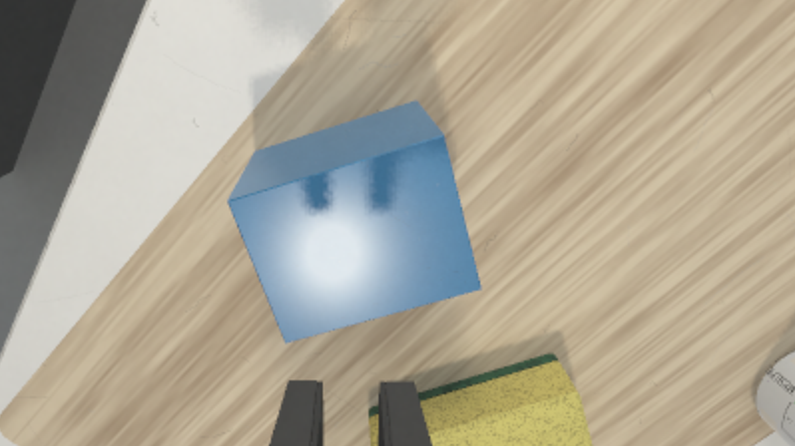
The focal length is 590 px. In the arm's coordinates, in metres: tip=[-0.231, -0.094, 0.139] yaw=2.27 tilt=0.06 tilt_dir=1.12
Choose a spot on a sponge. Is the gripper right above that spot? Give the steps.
Sponge: at (509, 441)
Spot straight below the gripper: (346, 273)
Error right in the image: about 0.075 m
Error up in the image: about -0.100 m
Image right, in the arm's axes = (cos(yaw), sin(yaw)) = (cos(2.27), sin(2.27)) = (-0.644, 0.765)
Image up, in the arm's axes = (-sin(yaw), cos(yaw)) = (-0.765, -0.644)
Move = error right * image right + error up * image up = 0.075 * (-0.644, 0.765) + (-0.100) * (-0.765, -0.644) = (0.028, 0.122) m
Goal = tip + move = (-0.231, -0.094) + (0.028, 0.122) = (-0.203, 0.028) m
Length of the move = sqrt(0.028^2 + 0.122^2) = 0.125 m
Lined up (within 0.02 m)? 0.125 >= 0.02, so no
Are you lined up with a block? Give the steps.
Block: at (355, 222)
Spot straight below the gripper: (346, 273)
Error right in the image: about 0.003 m
Error up in the image: about 0.018 m
Image right, in the arm's axes = (cos(yaw), sin(yaw)) = (cos(2.27), sin(2.27)) = (-0.644, 0.765)
Image up, in the arm's axes = (-sin(yaw), cos(yaw)) = (-0.765, -0.644)
Move = error right * image right + error up * image up = 0.003 * (-0.644, 0.765) + 0.018 * (-0.765, -0.644) = (-0.016, -0.009) m
Goal = tip + move = (-0.231, -0.094) + (-0.016, -0.009) = (-0.247, -0.103) m
Length of the move = sqrt((-0.016)^2 + (-0.009)^2) = 0.018 m
Lined up (within 0.02 m)? 0.018 < 0.02, so yes
